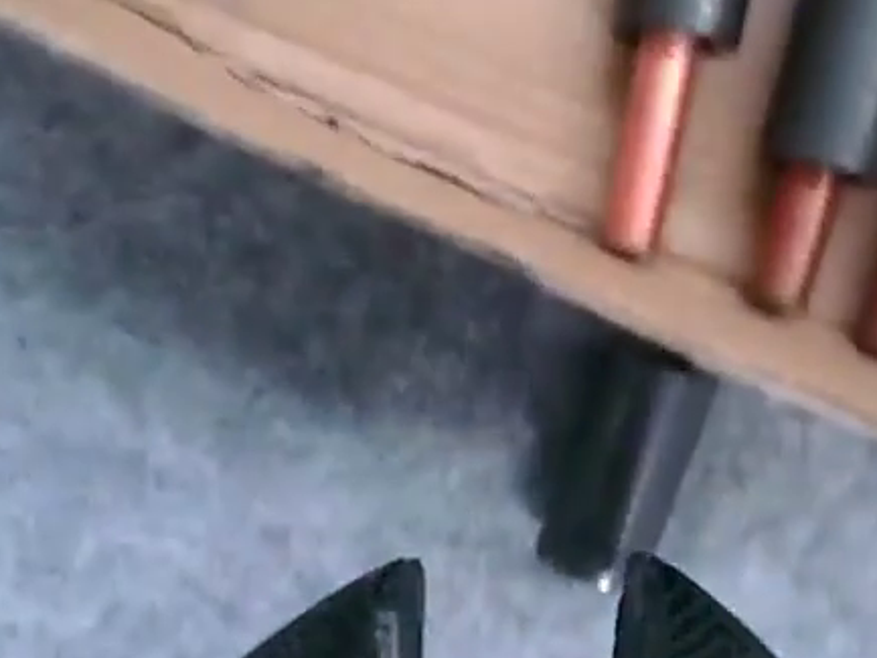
Operator: The copper bolt near (657,108) never gets reached by a sideways scan starting at the image centre if the scan goes which way, right or left?
a: right b: left
Robot: b
Operator: Would shoving the copper bolt near (657,108) rightward bring it closer to the middle of the picture?
a: no b: yes
Robot: a
